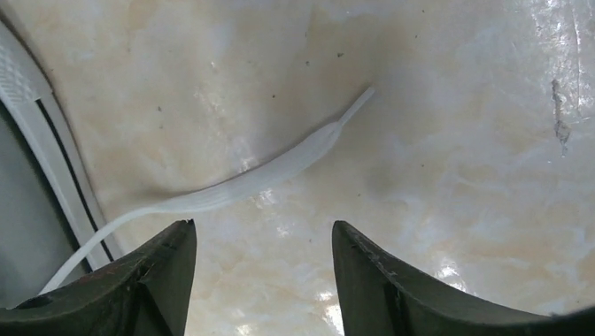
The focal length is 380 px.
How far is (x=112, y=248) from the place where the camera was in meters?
0.215

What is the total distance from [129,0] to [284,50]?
0.227ft

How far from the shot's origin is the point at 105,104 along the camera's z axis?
0.180m

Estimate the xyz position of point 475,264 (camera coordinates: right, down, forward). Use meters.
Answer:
(0.076, 0.042, 0.168)

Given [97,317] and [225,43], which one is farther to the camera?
[225,43]

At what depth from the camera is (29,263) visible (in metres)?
0.181

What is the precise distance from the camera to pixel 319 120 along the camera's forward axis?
0.515 ft

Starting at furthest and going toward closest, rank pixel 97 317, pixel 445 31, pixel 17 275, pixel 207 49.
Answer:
pixel 17 275
pixel 207 49
pixel 445 31
pixel 97 317

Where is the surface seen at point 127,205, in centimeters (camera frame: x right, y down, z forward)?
(-9.4, 2.1, 20.4)

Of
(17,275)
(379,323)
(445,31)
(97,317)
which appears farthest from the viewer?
(17,275)

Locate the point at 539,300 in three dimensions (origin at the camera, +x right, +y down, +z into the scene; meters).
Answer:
(0.102, 0.056, 0.167)

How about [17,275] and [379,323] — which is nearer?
[379,323]

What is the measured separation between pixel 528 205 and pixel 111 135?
0.617ft

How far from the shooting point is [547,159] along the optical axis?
0.467ft

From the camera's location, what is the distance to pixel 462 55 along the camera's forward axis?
135mm

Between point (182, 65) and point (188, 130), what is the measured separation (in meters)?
0.029

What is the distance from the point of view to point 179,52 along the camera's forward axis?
6.26 inches

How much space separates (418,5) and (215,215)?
0.129m

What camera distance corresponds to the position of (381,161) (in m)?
0.158

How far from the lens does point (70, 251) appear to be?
0.627ft

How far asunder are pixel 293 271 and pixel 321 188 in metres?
0.052

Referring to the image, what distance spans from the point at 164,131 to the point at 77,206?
67 millimetres

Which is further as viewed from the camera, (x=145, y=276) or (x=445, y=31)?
(x=445, y=31)
